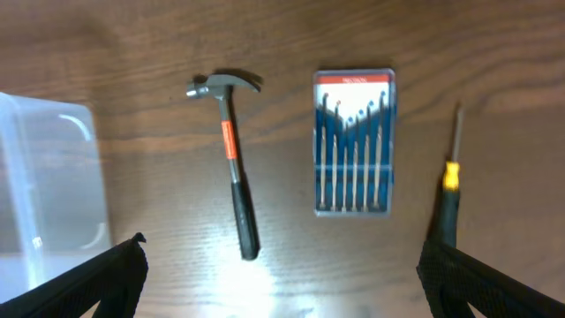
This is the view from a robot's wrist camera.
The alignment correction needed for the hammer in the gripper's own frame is 0.057 m to the left and 0.024 m up.
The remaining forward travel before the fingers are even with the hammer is 0.192 m.
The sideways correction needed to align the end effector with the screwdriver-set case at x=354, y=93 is 0.066 m to the right.
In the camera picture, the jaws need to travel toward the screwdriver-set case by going up.
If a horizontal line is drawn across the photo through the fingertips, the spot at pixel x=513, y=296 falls below it.
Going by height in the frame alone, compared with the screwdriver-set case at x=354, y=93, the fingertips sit lower.
